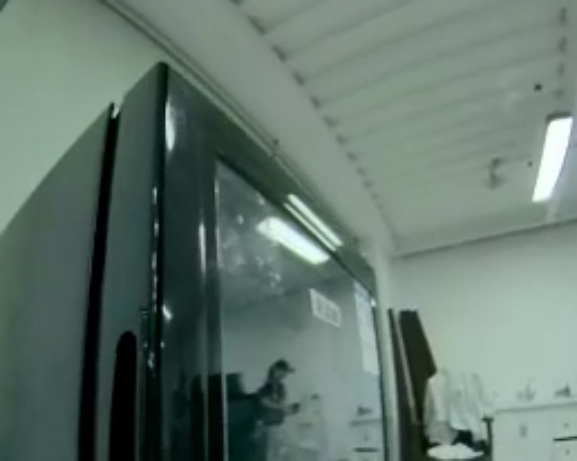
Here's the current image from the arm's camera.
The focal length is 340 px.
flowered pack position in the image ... No flowered pack in this image
pixel of the fridge door ... (175,323)
3D distance between the spot at pixel (455,227) and the spot at pixel (392,83) (metres) ... 2.5
